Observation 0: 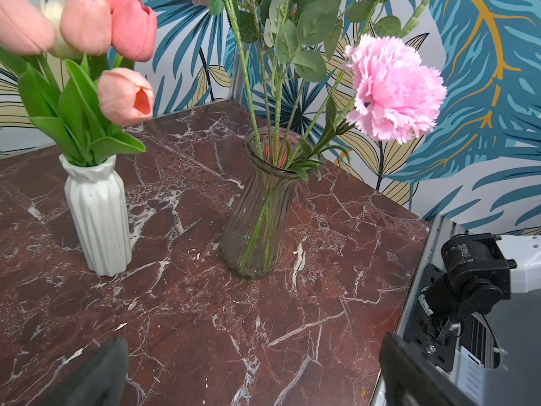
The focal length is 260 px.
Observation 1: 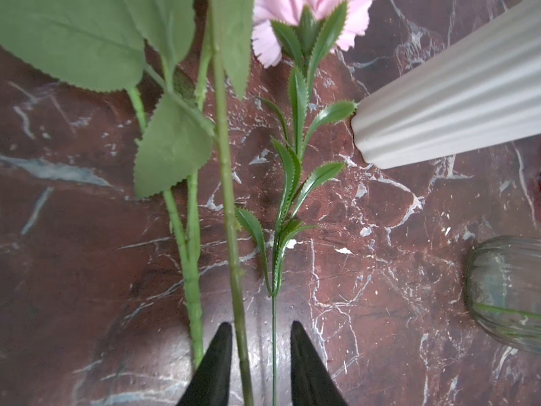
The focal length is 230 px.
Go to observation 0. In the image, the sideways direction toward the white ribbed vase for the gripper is left.
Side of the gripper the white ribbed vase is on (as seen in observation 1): right
